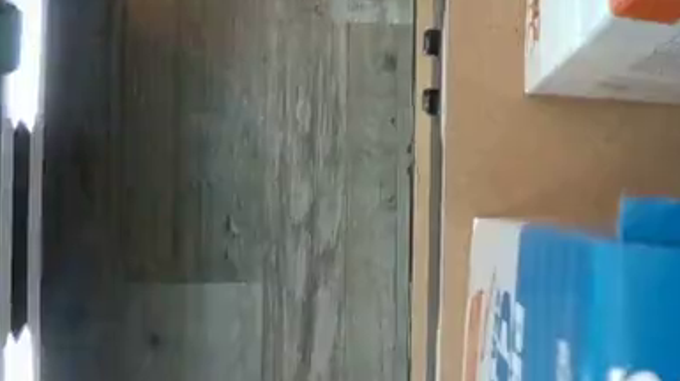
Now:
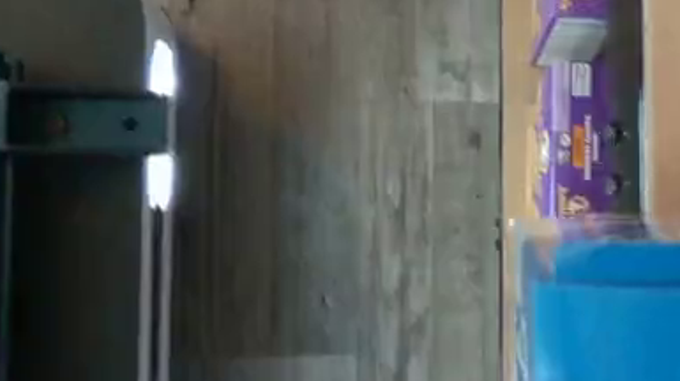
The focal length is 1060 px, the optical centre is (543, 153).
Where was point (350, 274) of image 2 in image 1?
[257, 200]
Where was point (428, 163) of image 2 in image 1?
[340, 86]
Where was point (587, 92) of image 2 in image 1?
hidden
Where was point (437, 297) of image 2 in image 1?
[347, 225]
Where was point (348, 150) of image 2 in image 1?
[255, 72]
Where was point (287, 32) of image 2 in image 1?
out of view
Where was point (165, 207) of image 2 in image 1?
[31, 128]
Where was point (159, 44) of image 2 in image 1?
out of view
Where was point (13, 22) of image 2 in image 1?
out of view
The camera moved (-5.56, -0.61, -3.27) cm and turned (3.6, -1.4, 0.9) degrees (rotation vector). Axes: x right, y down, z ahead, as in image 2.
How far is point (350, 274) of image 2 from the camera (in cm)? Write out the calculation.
Same point in image 1: (257, 200)
Lens distortion: small
Corrected for the turn = (257, 200) rotated by (-3.6, 1.4, -0.9) degrees = (285, 271)
Parallax in x = 285 - 350 = -65 px
Pixels from centre = 285 - 543 = -258 px
Depth = (focal length * move right - pixels from centre * move ahead) / parallax = (1060 * (-5.56) - (-258) * (-3.27)) / (-65) = (-5893.6 - 843.66) / (-65) = -6737.26 / (-65) = 103.7 cm
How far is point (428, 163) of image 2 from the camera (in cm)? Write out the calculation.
Same point in image 1: (340, 86)
Lens distortion: small
Corrected for the turn = (340, 86) rotated by (-3.6, 1.4, -0.9) degrees = (367, 156)
Parallax in x = 367 - 428 = -61 px
Pixels from centre = 367 - 543 = -176 px
Depth = (focal length * move right - pixels from centre * move ahead) / parallax = (1060 * (-5.56) - (-176) * (-3.27)) / (-61) = (-5893.6 - 575.52) / (-61) = -6469.12 / (-61) = 106.1 cm
